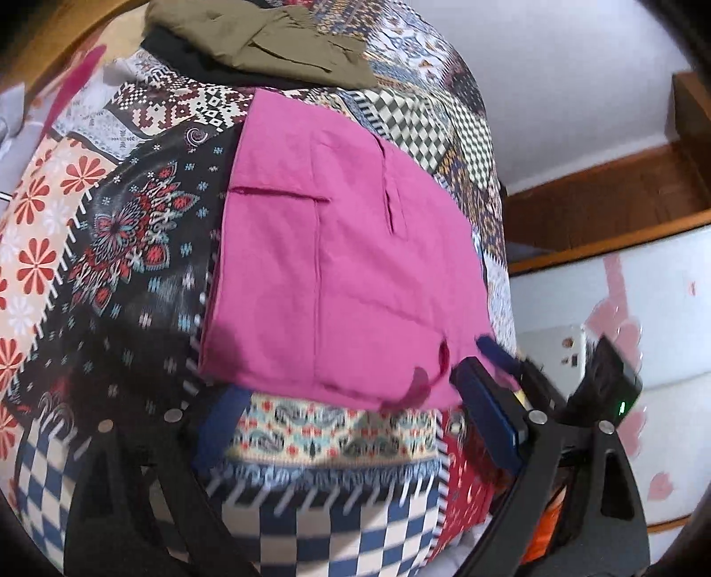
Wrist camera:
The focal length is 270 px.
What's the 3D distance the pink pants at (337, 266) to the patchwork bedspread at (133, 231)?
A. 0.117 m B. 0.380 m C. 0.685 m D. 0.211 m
A. 0.117 m
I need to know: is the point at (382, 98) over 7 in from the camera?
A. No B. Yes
B. Yes
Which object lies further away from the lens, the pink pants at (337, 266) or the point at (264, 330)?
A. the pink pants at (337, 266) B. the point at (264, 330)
A. the pink pants at (337, 266)
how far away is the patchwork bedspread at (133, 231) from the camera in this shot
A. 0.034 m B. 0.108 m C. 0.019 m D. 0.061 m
B. 0.108 m
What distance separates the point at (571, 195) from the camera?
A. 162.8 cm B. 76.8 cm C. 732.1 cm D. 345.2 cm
A. 162.8 cm
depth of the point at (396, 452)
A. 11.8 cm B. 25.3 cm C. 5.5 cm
A. 11.8 cm
